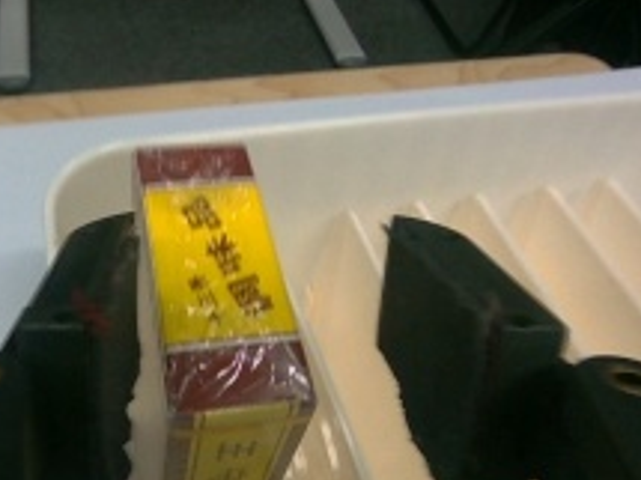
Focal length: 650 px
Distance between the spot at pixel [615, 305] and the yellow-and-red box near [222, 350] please Roughly 15.7 cm
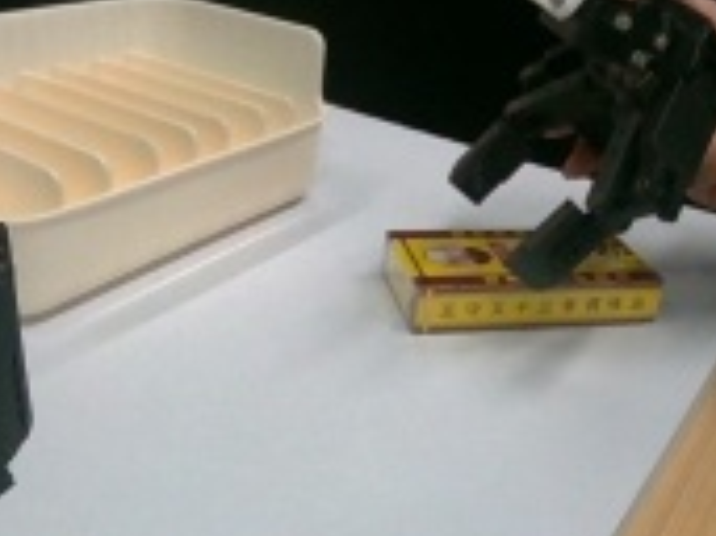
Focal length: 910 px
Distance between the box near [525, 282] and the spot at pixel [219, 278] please Roughly 14.6 cm
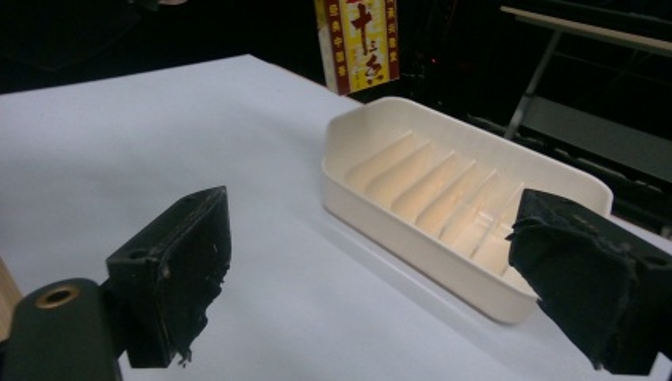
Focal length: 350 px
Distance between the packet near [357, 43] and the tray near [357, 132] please Roughly 12.2 cm
